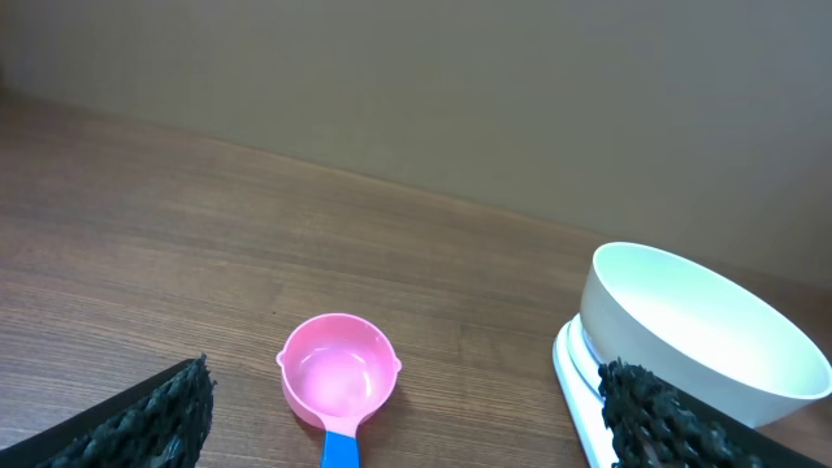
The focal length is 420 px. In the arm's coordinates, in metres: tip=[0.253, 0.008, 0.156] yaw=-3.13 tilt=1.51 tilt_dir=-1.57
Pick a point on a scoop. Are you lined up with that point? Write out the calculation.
Scoop: at (339, 363)
Spot straight below the gripper: below the image
Gap right in the image ~ -0.016 m
Gap up in the image ~ 0.149 m
Image right, in the arm's axes = (cos(yaw), sin(yaw)) = (cos(-3.13), sin(-3.13)) = (-1.000, -0.012)
Image up, in the arm's axes = (-sin(yaw), cos(yaw)) = (0.012, -1.000)
Move = gap right * image right + gap up * image up = -0.016 * (-1.000, -0.012) + 0.149 * (0.012, -1.000) = (0.018, -0.149) m
Goal = tip + move = (0.253, 0.008) + (0.018, -0.149) = (0.271, -0.141) m
Length of the move = sqrt(0.018**2 + (-0.149)**2) = 0.150 m
Lined up (within 0.02 m)? 0.150 >= 0.02, so no
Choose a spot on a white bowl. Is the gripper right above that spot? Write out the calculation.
White bowl: at (671, 317)
Spot straight below the gripper: below the image
Gap right in the image ~ 0.268 m
Gap up in the image ~ 0.229 m
Image right, in the arm's axes = (cos(yaw), sin(yaw)) = (cos(-3.13), sin(-3.13)) = (-1.000, -0.012)
Image up, in the arm's axes = (-sin(yaw), cos(yaw)) = (0.012, -1.000)
Move = gap right * image right + gap up * image up = 0.268 * (-1.000, -0.012) + 0.229 * (0.012, -1.000) = (-0.265, -0.232) m
Goal = tip + move = (0.253, 0.008) + (-0.265, -0.232) = (-0.012, -0.224) m
Length of the move = sqrt((-0.265)**2 + (-0.232)**2) = 0.352 m
Lined up (within 0.02 m)? 0.352 >= 0.02, so no
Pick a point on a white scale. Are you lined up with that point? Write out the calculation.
White scale: at (573, 356)
Spot straight below the gripper: below the image
Gap right in the image ~ 0.167 m
Gap up in the image ~ 0.182 m
Image right, in the arm's axes = (cos(yaw), sin(yaw)) = (cos(-3.13), sin(-3.13)) = (-1.000, -0.012)
Image up, in the arm's axes = (-sin(yaw), cos(yaw)) = (0.012, -1.000)
Move = gap right * image right + gap up * image up = 0.167 * (-1.000, -0.012) + 0.182 * (0.012, -1.000) = (-0.165, -0.184) m
Goal = tip + move = (0.253, 0.008) + (-0.165, -0.184) = (0.088, -0.176) m
Length of the move = sqrt((-0.165)**2 + (-0.184)**2) = 0.247 m
Lined up (within 0.02 m)? 0.247 >= 0.02, so no
